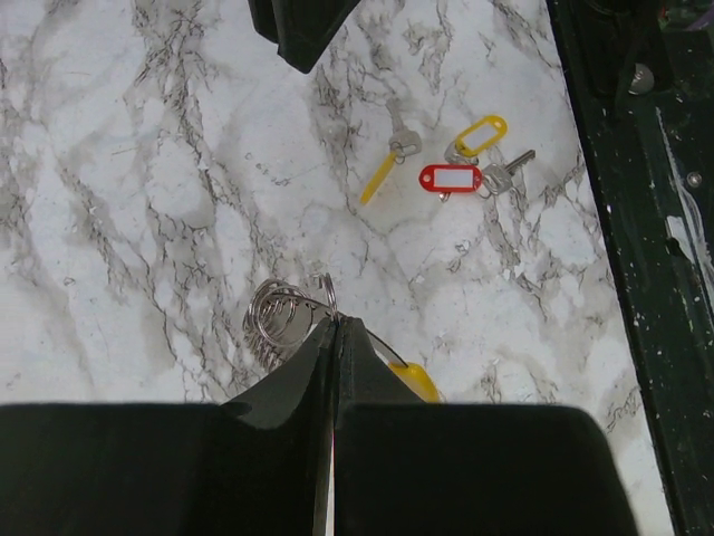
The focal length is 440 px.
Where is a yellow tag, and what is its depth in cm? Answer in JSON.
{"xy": [482, 134], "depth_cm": 35.5}
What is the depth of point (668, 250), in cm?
34.5
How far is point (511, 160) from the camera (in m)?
0.355
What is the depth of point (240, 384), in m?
0.315
